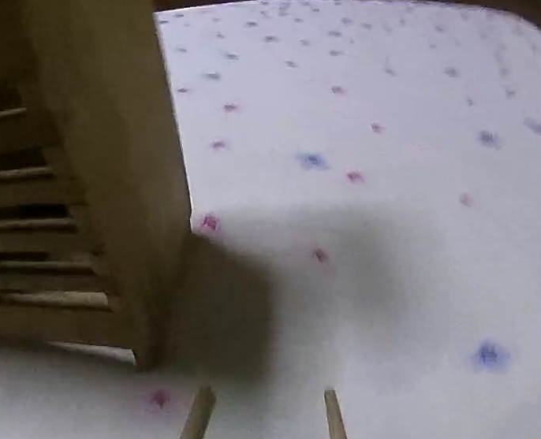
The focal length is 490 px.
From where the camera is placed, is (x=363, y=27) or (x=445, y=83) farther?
(x=363, y=27)

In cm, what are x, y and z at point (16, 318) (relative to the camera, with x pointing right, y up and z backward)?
(-7.8, -2.9, -13.3)

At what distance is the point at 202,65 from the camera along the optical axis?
306mm

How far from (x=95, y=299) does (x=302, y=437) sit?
68 mm

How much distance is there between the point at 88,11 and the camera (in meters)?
0.091

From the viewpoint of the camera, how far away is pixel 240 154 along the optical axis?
22.2cm

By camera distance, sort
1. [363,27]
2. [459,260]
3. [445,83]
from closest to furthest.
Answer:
[459,260]
[445,83]
[363,27]

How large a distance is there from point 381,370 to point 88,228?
0.090m

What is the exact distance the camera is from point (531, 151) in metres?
0.224

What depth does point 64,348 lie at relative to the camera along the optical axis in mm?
144

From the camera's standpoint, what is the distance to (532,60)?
1.061 feet

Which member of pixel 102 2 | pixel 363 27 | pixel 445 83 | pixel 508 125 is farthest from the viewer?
pixel 363 27

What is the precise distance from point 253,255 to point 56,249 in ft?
0.256

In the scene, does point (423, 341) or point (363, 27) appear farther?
point (363, 27)

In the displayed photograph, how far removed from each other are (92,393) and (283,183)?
114 mm

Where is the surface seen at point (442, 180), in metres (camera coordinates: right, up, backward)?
(0.075, 0.020, -0.204)

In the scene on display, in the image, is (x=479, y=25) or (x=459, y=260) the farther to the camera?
(x=479, y=25)

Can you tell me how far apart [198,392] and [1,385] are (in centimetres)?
6.6

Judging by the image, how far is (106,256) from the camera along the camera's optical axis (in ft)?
0.363

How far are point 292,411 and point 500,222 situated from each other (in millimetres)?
117

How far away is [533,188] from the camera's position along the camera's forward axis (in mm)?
200

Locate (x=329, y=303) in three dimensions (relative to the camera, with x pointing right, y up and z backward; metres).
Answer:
(0.019, -0.026, -0.154)

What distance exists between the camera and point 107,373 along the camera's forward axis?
0.136 meters
